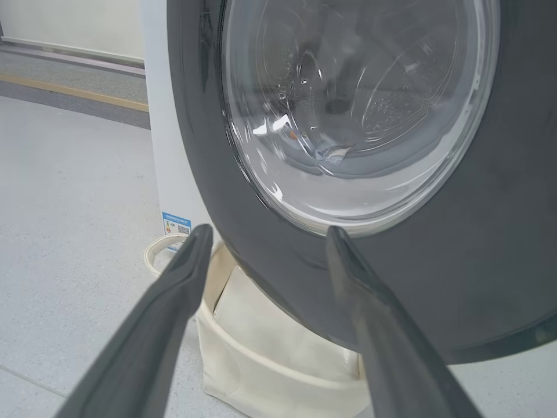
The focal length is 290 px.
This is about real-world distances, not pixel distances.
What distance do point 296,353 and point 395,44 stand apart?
0.477m

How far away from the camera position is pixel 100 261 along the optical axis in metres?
0.659

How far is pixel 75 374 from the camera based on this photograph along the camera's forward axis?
0.468 m

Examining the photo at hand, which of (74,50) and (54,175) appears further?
(74,50)

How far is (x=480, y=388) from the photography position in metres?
0.532

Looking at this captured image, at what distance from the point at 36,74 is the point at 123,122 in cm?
44.8

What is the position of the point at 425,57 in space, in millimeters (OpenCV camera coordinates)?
(181, -187, 341)

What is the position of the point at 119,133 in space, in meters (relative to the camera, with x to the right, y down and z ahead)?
(-0.679, -0.323, 1.197)

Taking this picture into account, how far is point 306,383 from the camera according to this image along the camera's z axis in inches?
11.80

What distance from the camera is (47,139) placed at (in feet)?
3.529

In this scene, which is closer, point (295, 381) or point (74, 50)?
point (295, 381)

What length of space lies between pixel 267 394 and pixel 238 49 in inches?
17.96

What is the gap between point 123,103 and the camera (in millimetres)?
1147

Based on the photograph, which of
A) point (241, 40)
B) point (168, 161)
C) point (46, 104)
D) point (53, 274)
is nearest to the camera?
point (241, 40)

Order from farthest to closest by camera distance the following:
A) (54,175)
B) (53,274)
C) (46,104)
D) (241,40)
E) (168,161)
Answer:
1. (46,104)
2. (54,175)
3. (53,274)
4. (168,161)
5. (241,40)

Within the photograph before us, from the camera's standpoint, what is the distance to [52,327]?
1.716ft

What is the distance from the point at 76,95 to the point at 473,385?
63.67 inches

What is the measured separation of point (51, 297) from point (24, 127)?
96.3 centimetres

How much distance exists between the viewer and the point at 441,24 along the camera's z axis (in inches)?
12.36

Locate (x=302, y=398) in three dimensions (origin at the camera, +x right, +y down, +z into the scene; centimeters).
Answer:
(2.8, 22.0, 33.2)

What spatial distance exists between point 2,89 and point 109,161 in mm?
873

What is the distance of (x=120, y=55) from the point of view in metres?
1.269
